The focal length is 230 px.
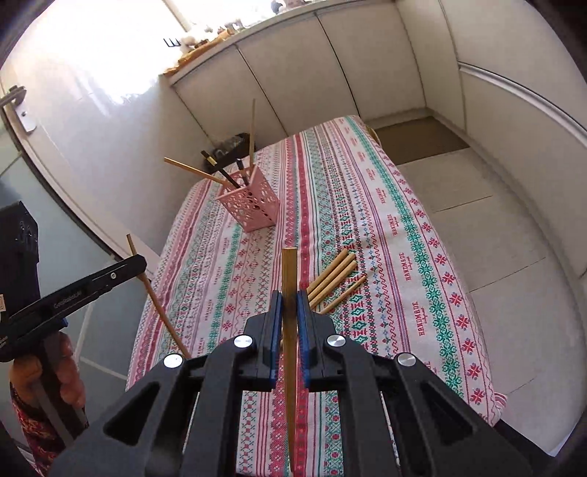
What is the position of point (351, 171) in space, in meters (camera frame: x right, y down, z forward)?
(0.123, -0.140, 0.422)

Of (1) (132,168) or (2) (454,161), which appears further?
(2) (454,161)

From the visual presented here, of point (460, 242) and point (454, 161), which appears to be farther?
point (454, 161)

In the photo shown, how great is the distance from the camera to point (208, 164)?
1027 mm

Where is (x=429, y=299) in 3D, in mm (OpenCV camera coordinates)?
(156, 64, 211)

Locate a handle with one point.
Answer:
(15, 99)

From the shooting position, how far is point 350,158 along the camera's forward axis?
1.477 feet

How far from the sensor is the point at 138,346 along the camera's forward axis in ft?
1.187

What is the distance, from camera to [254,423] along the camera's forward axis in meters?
0.202

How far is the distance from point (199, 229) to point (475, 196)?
0.880m

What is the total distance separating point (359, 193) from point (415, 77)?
100.6 centimetres

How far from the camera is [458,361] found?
0.154 m

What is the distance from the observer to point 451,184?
654mm

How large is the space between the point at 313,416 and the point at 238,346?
197 mm

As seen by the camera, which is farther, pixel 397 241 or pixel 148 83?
pixel 148 83

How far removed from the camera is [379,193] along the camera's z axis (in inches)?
13.81

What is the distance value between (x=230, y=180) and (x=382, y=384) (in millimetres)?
404

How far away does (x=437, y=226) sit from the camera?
0.596 m
